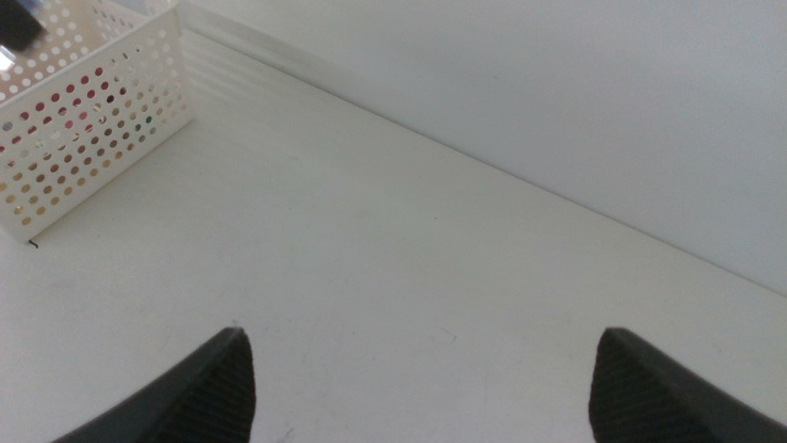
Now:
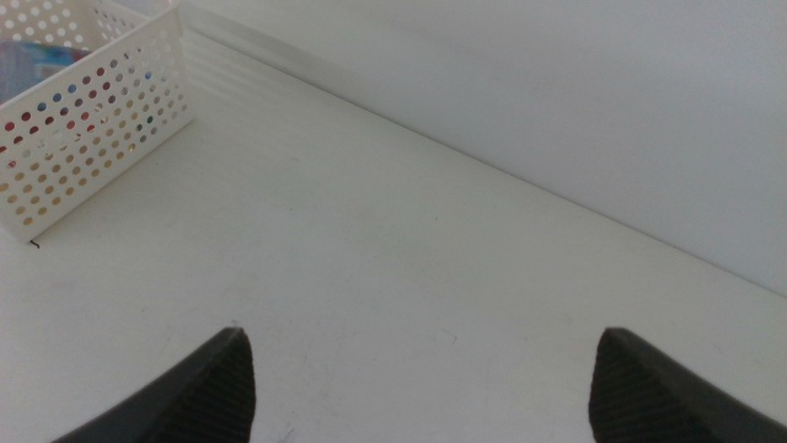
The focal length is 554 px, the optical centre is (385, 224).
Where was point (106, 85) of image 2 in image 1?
[104, 85]
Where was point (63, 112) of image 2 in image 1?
[61, 112]
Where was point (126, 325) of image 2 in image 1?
[124, 325]
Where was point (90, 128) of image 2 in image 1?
[88, 127]
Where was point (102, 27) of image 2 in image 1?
[101, 27]
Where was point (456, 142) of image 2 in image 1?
[455, 141]
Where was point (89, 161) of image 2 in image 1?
[87, 161]
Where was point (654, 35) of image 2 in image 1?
[653, 33]
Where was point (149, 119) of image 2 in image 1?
[148, 119]
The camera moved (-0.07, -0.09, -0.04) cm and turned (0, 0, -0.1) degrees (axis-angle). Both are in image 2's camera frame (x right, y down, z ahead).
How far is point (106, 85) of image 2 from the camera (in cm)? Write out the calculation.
In image 1: (104, 85)
Lens distortion: small
Corrected for the turn = (104, 85) rotated by (0, 0, 0.1) degrees = (104, 85)
Parallax in x = 104 - 106 = -2 px, too small to triangulate
Estimated depth ≈ 53.1 cm
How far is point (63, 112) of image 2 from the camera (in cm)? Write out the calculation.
In image 1: (61, 112)
Lens distortion: small
Corrected for the turn = (61, 112) rotated by (0, 0, 0.1) degrees = (61, 111)
Parallax in x = 61 - 63 = -2 px, too small to triangulate
Estimated depth ≈ 50.6 cm
